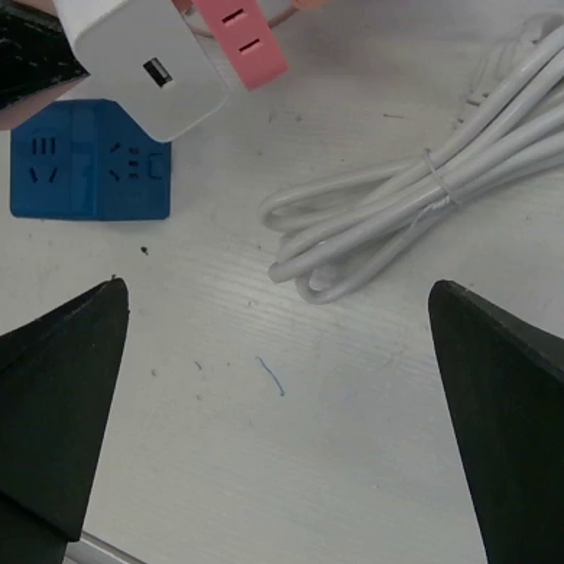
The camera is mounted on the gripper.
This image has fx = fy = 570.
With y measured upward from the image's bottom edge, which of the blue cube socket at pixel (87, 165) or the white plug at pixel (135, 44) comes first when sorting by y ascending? The blue cube socket.
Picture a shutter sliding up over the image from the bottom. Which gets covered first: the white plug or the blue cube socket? The blue cube socket.
